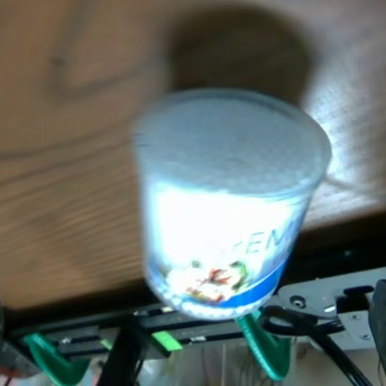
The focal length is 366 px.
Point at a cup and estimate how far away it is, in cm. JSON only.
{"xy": [223, 195], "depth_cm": 12.5}
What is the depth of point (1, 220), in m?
0.29
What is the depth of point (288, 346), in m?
0.26
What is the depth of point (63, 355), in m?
0.37
